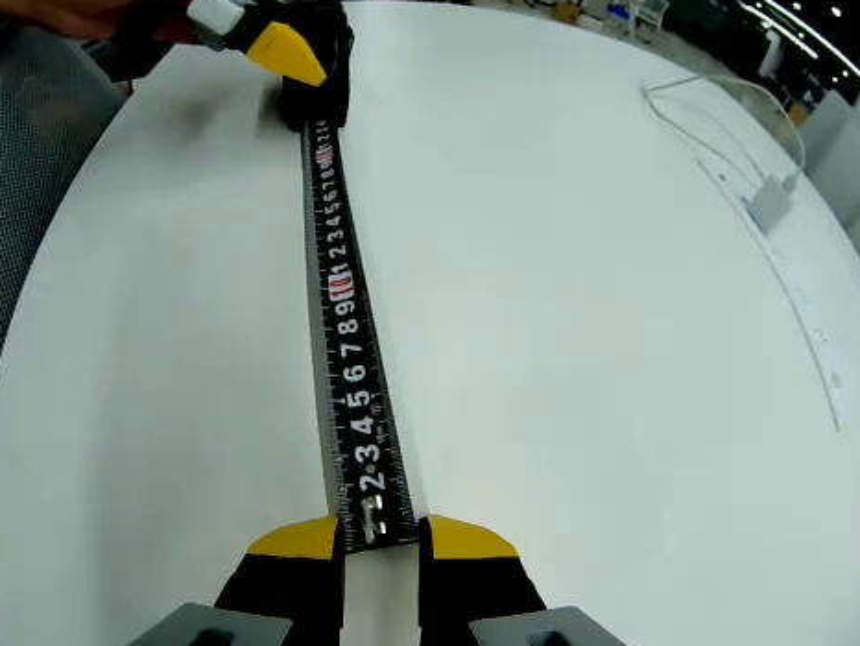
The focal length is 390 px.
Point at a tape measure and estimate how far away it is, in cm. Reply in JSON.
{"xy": [360, 440], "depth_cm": 13.1}
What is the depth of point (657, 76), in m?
0.393
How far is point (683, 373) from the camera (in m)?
0.161
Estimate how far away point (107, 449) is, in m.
0.129
